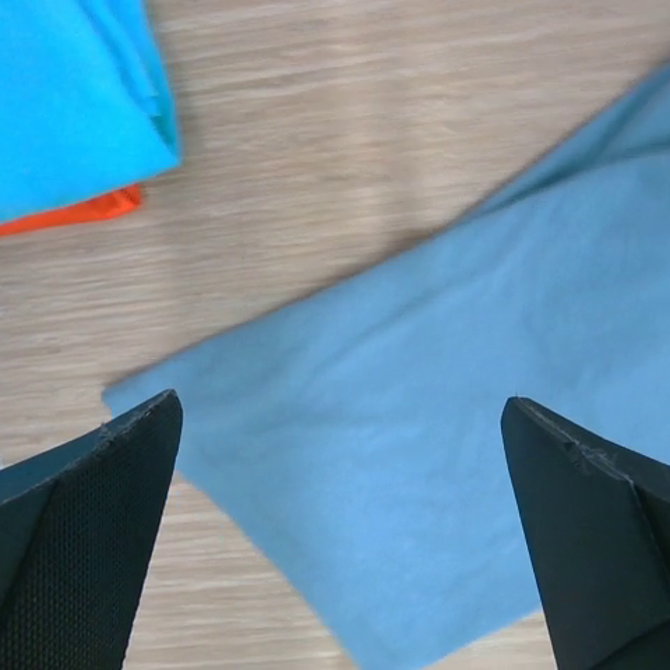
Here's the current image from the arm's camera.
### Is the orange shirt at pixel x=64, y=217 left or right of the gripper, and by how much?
0.173 m left

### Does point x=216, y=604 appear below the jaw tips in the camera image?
yes

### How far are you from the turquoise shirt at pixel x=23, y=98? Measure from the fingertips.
0.256 m

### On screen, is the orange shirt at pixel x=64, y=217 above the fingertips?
yes

